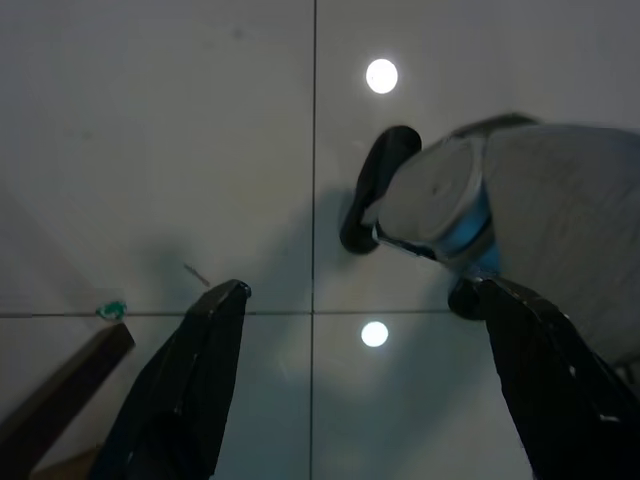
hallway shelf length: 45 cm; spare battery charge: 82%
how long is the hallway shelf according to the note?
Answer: 45 cm
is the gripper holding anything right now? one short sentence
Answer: no, the gripper's jaws are open with nothing between them.
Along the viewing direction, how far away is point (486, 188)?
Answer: 7.5 inches
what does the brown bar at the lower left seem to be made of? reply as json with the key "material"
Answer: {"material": "wood"}
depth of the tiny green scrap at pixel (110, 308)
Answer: 22.6 inches
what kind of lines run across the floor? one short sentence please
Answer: thin dark straight lines cross each other and split the floor into big squares.
